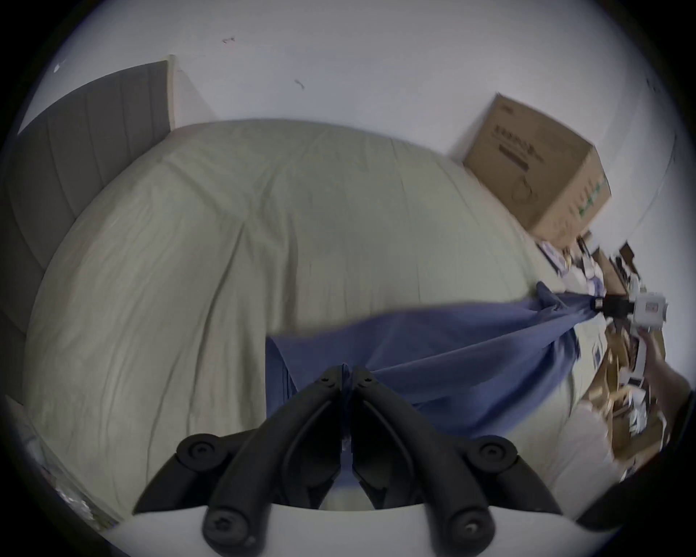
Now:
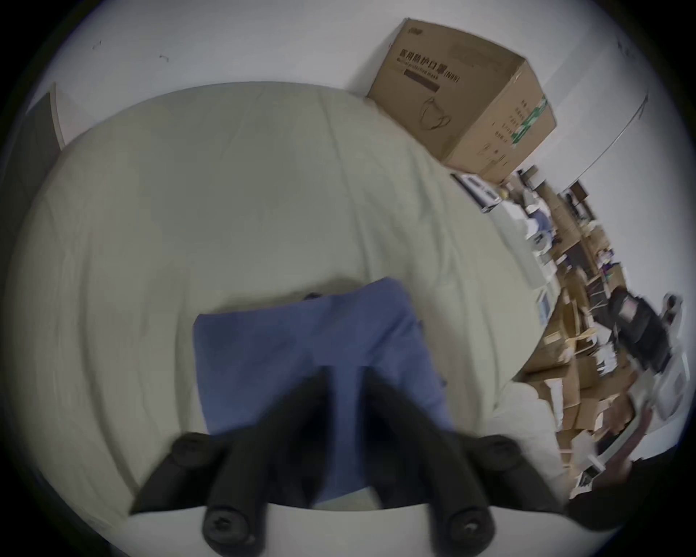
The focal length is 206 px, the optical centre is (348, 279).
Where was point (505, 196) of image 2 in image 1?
[569, 261]
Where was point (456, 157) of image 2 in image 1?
[539, 229]
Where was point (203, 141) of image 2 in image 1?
[379, 180]
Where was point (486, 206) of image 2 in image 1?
[559, 271]
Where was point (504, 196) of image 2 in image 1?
[569, 262]
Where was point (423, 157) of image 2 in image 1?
[518, 228]
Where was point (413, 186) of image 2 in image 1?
[520, 253]
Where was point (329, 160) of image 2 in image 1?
[473, 224]
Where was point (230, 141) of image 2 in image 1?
[402, 188]
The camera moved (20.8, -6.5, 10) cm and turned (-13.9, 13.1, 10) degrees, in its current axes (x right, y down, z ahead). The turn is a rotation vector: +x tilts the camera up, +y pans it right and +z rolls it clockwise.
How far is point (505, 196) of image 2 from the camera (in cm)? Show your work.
In image 1: (569, 261)
Lens distortion: too large to triangulate
Estimated depth: about 70.1 cm
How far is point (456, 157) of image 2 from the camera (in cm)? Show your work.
In image 1: (539, 229)
Lens distortion: too large to triangulate
Estimated depth: about 55.5 cm
